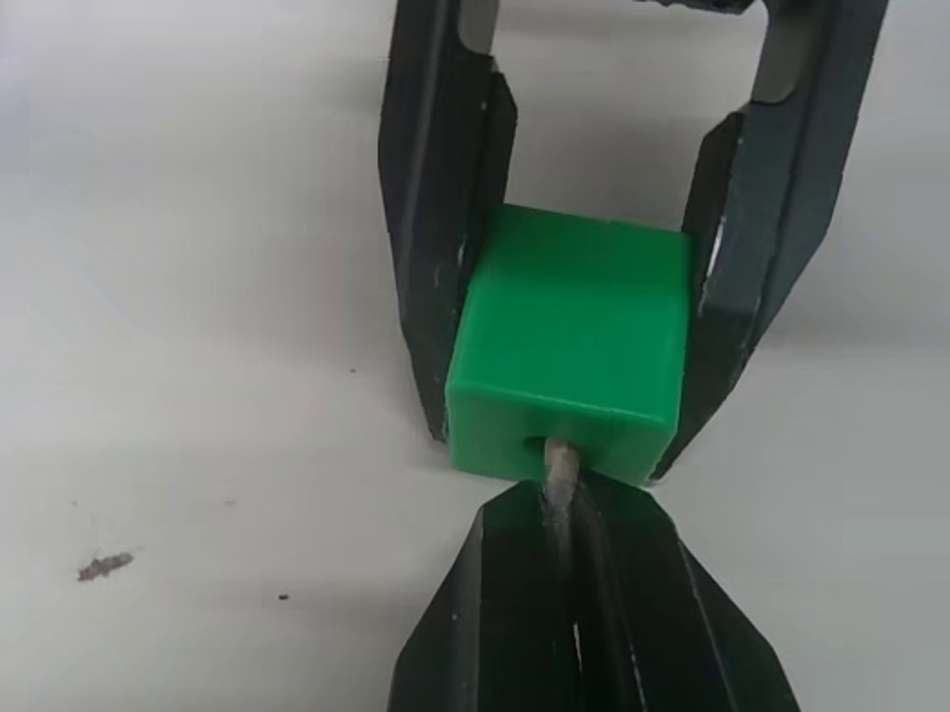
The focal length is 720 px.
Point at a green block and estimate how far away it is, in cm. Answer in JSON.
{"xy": [573, 335], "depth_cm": 8.8}
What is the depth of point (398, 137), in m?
0.089
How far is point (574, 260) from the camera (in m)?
0.093
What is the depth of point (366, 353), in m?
0.117
